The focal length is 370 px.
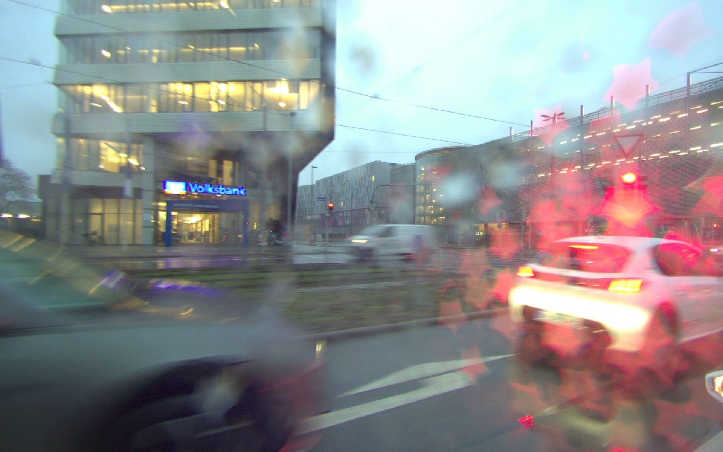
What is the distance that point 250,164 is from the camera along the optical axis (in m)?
38.9

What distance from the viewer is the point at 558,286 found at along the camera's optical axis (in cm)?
459

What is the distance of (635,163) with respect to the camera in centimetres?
1126

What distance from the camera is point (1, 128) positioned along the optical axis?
55.6 feet

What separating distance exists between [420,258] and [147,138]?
75.4ft

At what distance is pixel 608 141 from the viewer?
1157cm

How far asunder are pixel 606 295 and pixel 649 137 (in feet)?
31.0

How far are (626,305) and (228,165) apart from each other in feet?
143

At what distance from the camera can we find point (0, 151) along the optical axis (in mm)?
16843

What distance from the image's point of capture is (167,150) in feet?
101

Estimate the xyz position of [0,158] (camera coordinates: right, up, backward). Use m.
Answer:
(-16.47, 3.08, -16.78)

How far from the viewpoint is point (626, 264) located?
14.0 ft

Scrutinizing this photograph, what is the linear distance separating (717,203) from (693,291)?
6552cm

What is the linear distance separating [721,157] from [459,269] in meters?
61.3

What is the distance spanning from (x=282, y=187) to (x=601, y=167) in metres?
28.5

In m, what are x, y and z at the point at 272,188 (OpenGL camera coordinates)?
(-8.82, 3.66, -35.58)

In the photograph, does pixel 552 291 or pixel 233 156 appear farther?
pixel 233 156

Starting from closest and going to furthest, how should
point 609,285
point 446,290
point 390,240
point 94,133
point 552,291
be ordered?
point 609,285, point 552,291, point 446,290, point 390,240, point 94,133

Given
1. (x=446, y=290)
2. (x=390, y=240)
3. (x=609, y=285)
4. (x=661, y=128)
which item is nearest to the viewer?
(x=609, y=285)

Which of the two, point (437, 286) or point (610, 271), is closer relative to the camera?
point (610, 271)

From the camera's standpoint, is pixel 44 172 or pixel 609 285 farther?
pixel 44 172

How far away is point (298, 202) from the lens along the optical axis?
47.1m

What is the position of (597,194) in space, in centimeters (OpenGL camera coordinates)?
(743, 104, -1181)
